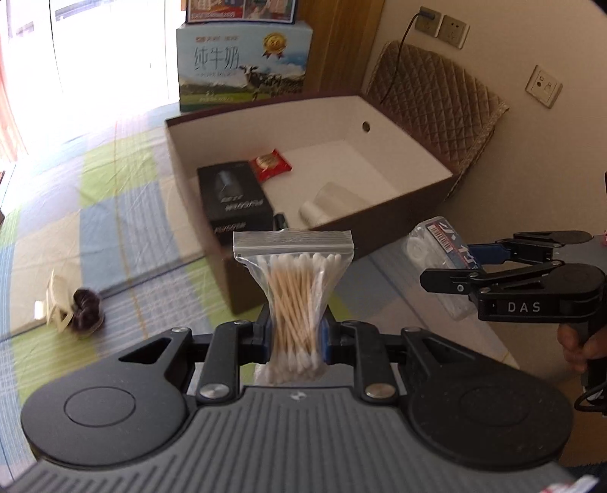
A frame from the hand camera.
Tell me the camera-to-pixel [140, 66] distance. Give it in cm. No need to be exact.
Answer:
120 cm.
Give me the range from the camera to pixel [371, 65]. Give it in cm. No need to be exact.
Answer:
83 cm.
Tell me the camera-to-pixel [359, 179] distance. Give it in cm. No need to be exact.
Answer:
48 cm.
